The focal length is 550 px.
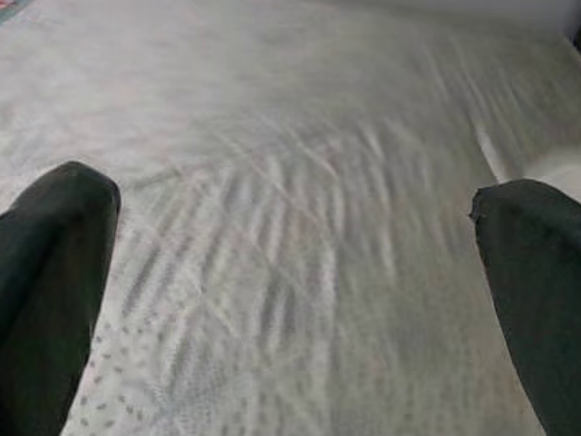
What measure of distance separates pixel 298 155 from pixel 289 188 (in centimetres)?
8.1

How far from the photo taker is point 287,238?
2.189ft

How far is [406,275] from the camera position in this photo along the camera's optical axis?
0.659 metres

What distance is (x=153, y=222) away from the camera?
645 mm

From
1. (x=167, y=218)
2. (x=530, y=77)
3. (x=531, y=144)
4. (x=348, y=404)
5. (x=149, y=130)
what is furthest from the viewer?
(x=530, y=77)

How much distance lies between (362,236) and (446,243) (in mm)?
109

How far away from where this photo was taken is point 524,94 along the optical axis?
1071 mm

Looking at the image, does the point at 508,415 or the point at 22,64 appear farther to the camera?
the point at 22,64

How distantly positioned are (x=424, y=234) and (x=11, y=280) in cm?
68.7

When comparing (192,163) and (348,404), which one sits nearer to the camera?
(348,404)

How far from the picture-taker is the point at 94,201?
85mm

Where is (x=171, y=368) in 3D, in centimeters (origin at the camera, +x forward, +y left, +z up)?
(51.0, 10.9, -13.7)

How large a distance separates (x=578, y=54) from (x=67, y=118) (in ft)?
3.596

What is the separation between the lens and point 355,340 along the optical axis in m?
0.574

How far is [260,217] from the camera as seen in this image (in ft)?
2.248

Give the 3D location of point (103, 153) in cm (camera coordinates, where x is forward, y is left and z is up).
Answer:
(72.4, 25.2, 8.6)

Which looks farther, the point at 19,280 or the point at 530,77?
the point at 530,77

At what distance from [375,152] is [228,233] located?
0.299m

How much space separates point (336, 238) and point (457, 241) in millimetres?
159

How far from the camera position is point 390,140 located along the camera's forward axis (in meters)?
0.875

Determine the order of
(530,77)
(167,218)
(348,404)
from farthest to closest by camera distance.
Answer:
(530,77)
(167,218)
(348,404)

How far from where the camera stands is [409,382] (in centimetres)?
55.1

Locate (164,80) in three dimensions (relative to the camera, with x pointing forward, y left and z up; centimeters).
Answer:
(89.6, 21.1, 22.9)
